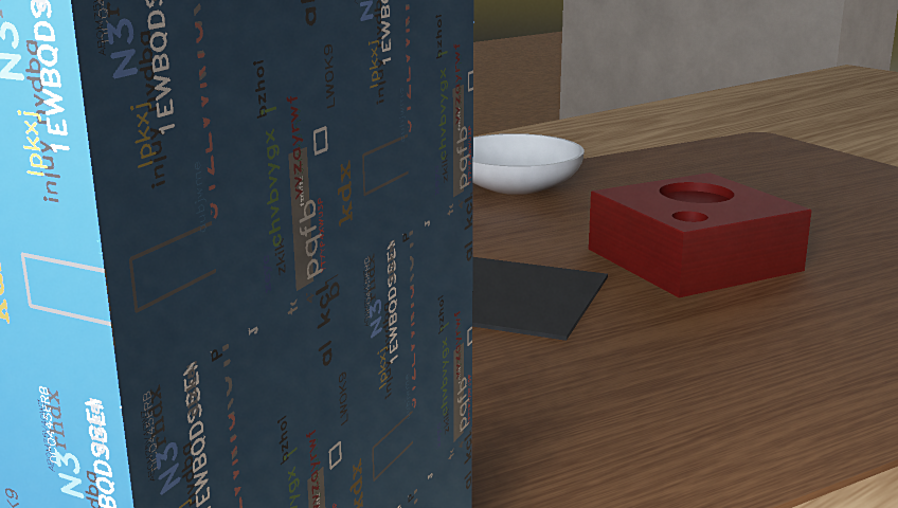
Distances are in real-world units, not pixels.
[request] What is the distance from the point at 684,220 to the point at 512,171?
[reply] About 138 millimetres.
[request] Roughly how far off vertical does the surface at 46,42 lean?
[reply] About 0 degrees.
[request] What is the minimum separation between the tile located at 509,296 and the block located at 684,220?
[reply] About 14 millimetres.
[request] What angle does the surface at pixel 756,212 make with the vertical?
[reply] About 90 degrees.
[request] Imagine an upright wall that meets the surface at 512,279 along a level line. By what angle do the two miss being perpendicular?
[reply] About 0 degrees.
